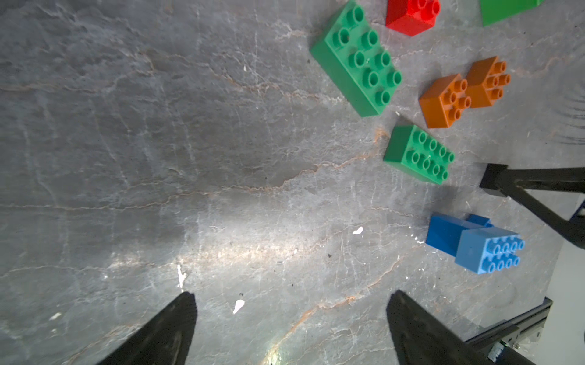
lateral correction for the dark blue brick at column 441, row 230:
right
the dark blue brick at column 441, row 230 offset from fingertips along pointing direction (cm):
11
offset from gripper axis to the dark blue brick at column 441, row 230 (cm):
right 16 and down 5
